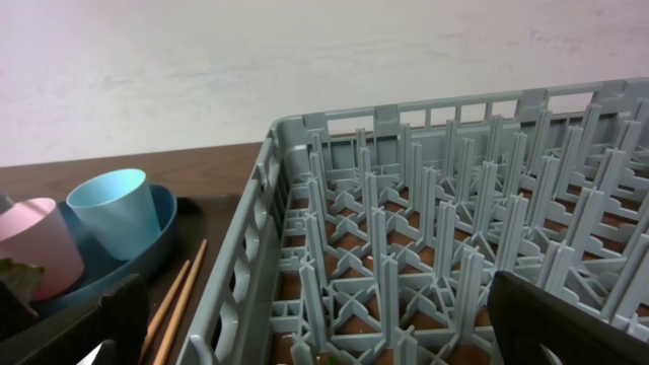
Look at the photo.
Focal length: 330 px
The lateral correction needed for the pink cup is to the left.
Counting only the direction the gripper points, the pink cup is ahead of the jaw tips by 0.18 m.
